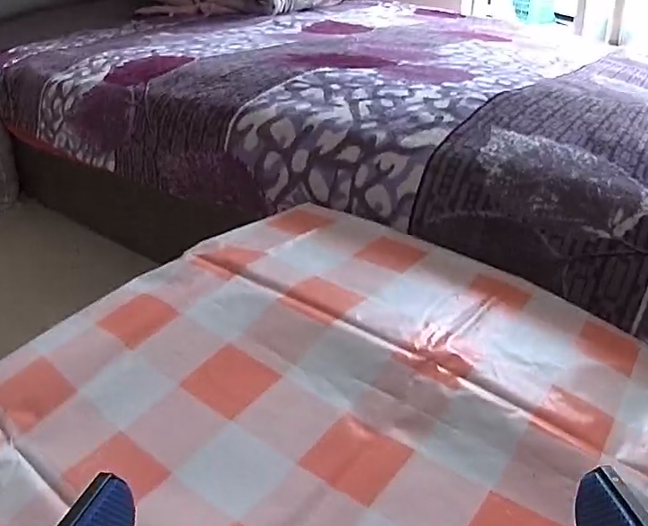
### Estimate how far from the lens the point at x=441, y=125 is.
61.6 cm.

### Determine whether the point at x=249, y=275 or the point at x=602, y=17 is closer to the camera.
The point at x=249, y=275.

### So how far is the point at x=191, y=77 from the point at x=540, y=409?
73.0 cm.

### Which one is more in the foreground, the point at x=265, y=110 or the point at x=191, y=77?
The point at x=265, y=110.

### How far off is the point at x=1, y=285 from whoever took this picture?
97.0 cm.

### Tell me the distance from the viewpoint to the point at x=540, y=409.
35.6 cm.

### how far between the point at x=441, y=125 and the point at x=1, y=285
87.9 cm.

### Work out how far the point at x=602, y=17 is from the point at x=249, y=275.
236.4 cm.

